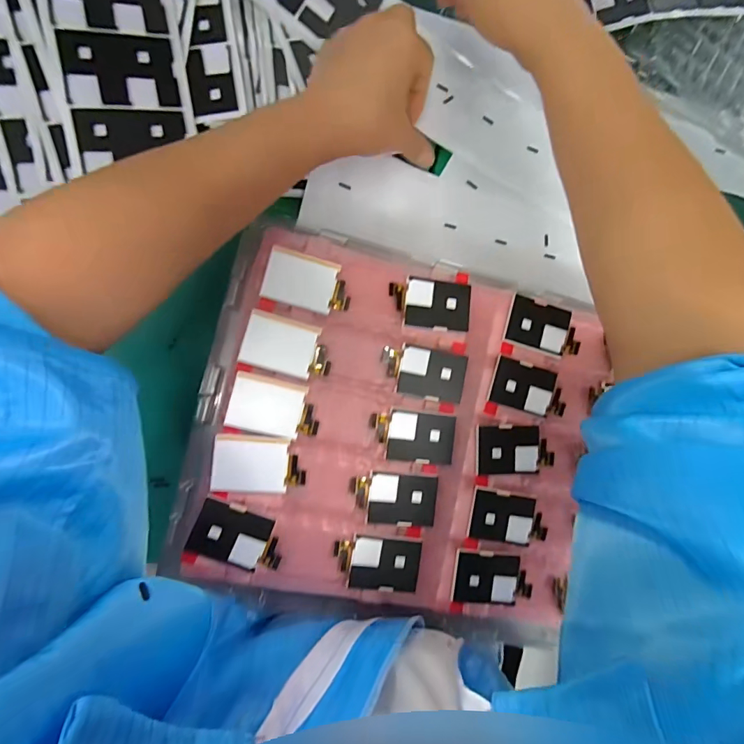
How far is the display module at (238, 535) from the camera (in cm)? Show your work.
Edge pixels: (192, 527), (280, 560)
Actual span ≈ 6.0 cm
Span in the image = √((280 − 192)² + (560 − 527)²) = 94 px
Focal length ≈ 410 px
Distance = focal length × actual span ÷ span in the image = 410 × 6.0 ÷ 94 = 26.2 cm
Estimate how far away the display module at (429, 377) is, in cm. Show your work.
Edge pixels: (381, 359), (465, 375)
Actual span ≈ 5.9 cm
Span in the image = √((465 − 381)² + (375 − 359)²) = 86 px
Distance = focal length × actual span ÷ span in the image = 410 × 5.9 ÷ 86 = 28.1 cm
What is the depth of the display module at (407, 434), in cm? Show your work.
Edge pixels: (370, 425), (454, 435)
Actual span ≈ 5.9 cm
Span in the image = √((454 − 370)² + (435 − 425)²) = 85 px
Distance = focal length × actual span ÷ span in the image = 410 × 5.9 ÷ 85 = 28.5 cm
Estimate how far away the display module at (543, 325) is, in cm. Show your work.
Edge pixels: (508, 319), (573, 339)
Actual span ≈ 5.0 cm
Span in the image = √((573 − 508)² + (339 − 319)²) = 68 px
Distance = focal length × actual span ÷ span in the image = 410 × 5.0 ÷ 68 = 30.1 cm
